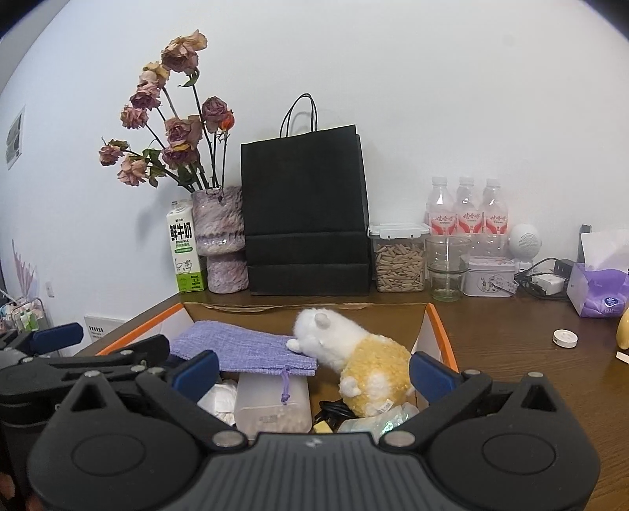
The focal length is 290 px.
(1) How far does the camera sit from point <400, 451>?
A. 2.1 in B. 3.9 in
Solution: A
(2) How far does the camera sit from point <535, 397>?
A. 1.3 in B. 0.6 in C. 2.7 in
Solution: C
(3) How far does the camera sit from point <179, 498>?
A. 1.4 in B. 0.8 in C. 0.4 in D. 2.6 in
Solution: A
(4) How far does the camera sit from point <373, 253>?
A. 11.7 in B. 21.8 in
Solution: B
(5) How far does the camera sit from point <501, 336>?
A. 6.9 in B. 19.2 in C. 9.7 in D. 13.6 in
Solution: D
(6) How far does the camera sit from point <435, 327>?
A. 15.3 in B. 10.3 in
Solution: B
